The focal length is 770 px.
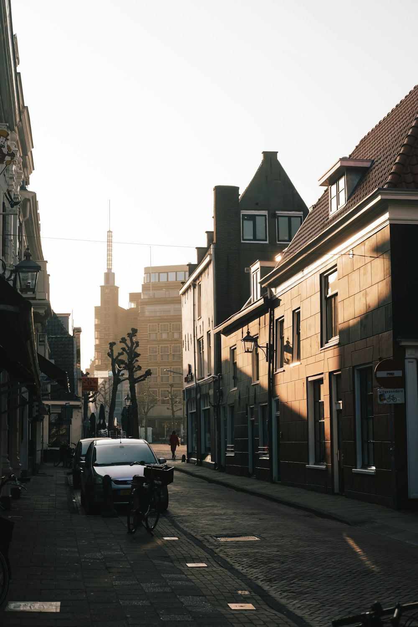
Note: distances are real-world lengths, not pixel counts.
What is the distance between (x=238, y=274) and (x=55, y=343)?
75.3 ft

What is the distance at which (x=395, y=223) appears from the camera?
55.5 ft

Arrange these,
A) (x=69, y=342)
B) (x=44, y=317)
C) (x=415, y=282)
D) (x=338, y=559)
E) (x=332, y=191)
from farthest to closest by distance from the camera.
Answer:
(x=69, y=342) > (x=44, y=317) > (x=332, y=191) > (x=415, y=282) > (x=338, y=559)

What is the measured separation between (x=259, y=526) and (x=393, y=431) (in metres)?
3.65

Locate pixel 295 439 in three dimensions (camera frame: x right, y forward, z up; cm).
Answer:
(265, 2370, -385)

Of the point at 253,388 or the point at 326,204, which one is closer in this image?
the point at 326,204

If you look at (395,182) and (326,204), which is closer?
(395,182)

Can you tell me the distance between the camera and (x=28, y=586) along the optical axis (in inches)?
317

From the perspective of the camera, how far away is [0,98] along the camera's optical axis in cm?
1848

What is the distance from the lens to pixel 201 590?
806 centimetres

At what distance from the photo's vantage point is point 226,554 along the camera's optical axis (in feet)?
36.1

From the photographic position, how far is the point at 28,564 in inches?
373

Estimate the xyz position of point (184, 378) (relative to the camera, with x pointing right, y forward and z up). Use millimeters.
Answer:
(-1532, 48438, -4072)

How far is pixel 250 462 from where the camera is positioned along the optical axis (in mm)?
30078

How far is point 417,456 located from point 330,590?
8.49m

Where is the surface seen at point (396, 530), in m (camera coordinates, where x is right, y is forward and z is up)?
(3.24, 13.31, -3.73)

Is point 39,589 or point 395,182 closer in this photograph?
point 39,589

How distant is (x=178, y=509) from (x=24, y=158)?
14.7m

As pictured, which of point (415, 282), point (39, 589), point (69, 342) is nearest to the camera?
point (39, 589)

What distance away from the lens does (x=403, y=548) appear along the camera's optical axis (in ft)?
37.8

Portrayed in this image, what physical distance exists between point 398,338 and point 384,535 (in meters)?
4.76

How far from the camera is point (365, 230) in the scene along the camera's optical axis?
1833 cm

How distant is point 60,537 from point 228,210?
1196 inches
